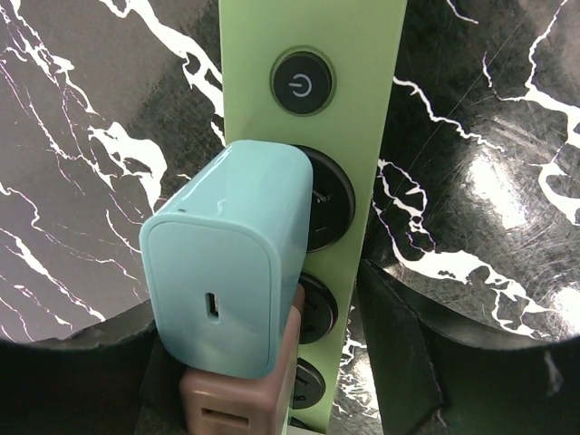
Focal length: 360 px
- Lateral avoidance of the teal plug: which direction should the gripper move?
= right
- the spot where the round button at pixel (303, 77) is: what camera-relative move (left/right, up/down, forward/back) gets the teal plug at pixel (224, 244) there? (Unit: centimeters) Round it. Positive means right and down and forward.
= [+2, -4, +2]
